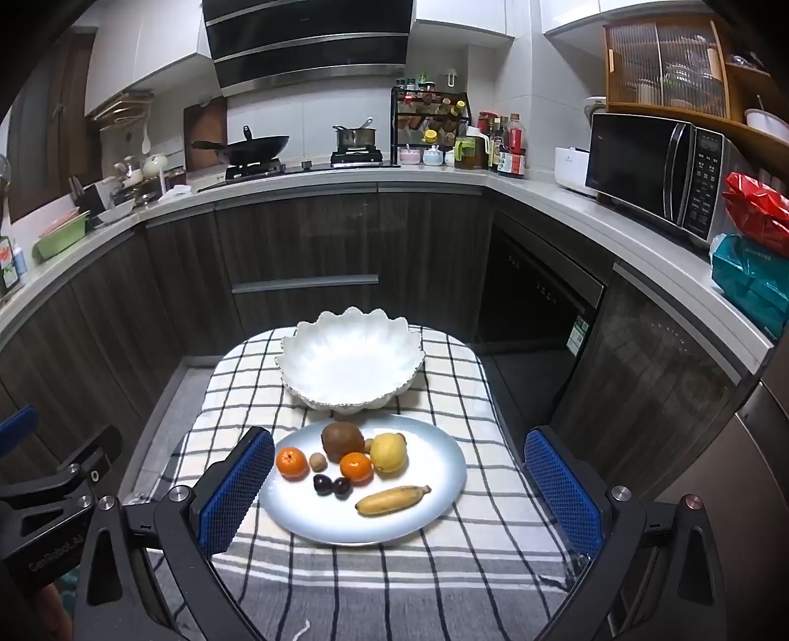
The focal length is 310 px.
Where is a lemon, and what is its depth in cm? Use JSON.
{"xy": [388, 452], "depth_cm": 40.7}
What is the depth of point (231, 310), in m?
1.12
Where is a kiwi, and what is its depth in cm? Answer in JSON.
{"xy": [342, 440], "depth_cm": 42.9}
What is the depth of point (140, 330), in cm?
88.9
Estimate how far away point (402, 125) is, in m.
1.19
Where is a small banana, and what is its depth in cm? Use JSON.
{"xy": [392, 499], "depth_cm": 36.9}
